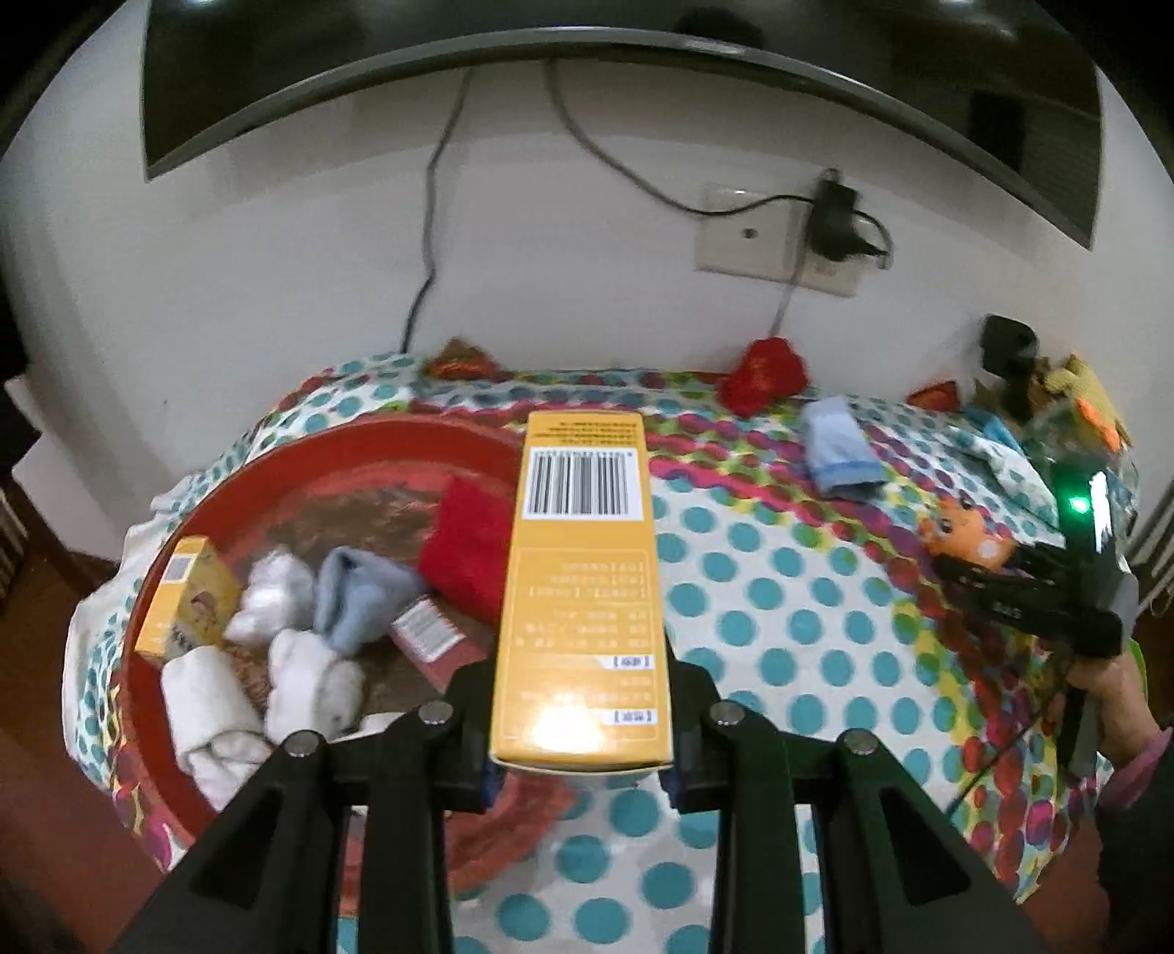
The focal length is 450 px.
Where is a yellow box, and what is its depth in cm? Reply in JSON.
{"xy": [580, 693], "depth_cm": 7.1}
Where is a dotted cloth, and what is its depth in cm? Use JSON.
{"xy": [813, 610], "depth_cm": 25.0}
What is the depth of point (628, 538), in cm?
9.0
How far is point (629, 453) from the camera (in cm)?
10.5
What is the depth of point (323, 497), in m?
0.312
